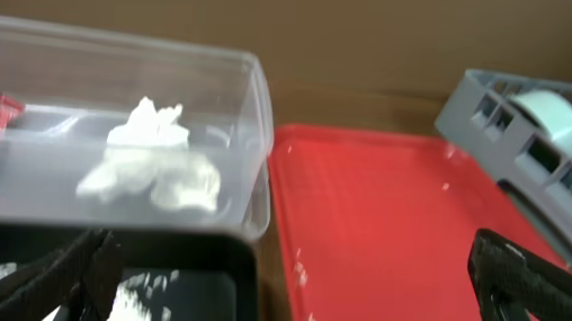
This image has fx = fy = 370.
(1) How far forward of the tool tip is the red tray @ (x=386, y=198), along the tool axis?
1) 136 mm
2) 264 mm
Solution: 2)
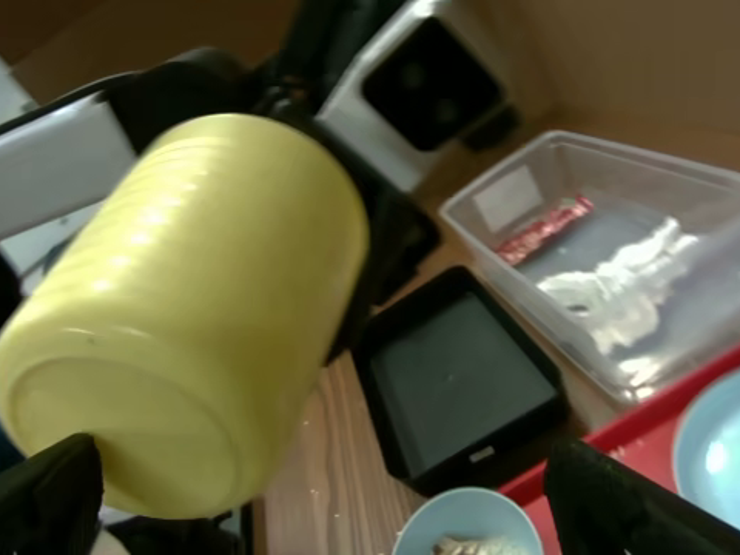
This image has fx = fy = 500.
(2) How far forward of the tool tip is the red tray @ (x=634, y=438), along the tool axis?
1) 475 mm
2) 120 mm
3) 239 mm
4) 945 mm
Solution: 3)
